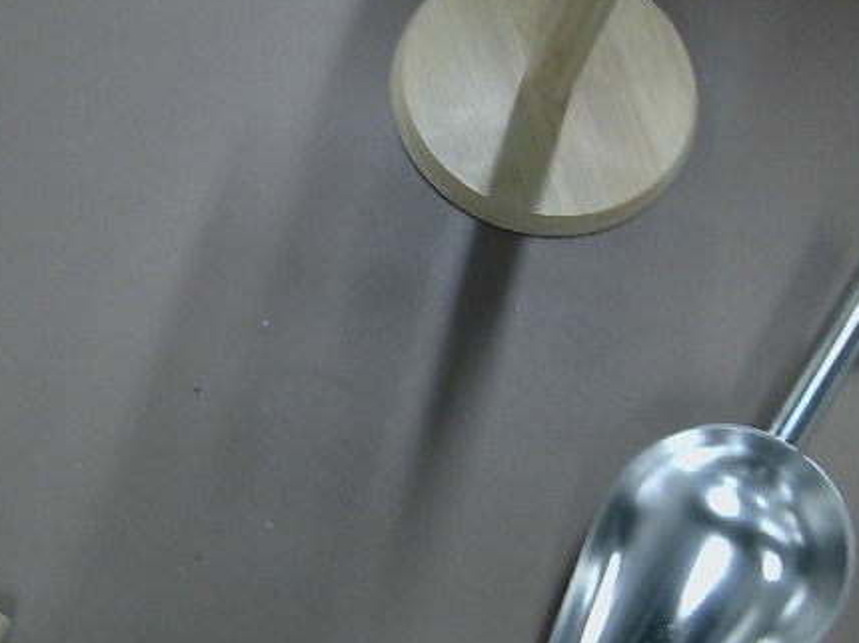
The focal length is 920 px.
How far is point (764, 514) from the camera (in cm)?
37.5
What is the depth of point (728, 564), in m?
0.373
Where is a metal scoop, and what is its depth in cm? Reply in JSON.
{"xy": [712, 572], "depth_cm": 37.3}
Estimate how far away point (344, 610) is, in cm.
39.1
